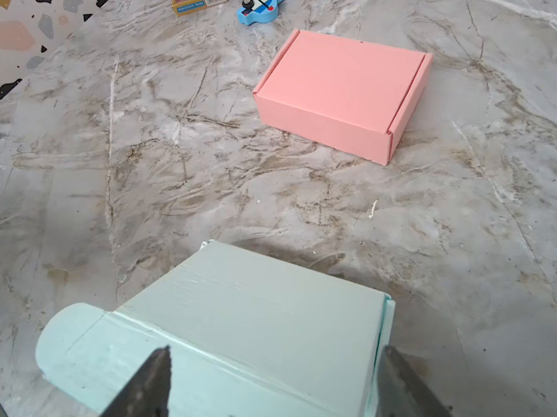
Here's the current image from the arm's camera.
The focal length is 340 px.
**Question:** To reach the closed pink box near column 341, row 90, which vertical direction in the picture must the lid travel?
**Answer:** up

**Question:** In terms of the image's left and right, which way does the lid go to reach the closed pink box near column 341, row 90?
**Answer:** right

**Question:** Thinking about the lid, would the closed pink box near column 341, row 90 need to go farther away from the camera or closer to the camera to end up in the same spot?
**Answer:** closer

